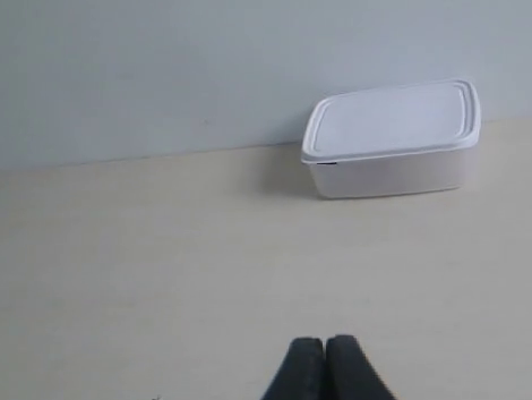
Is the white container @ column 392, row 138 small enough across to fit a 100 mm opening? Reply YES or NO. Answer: NO.
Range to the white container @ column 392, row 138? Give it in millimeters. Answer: Roughly 575 mm.
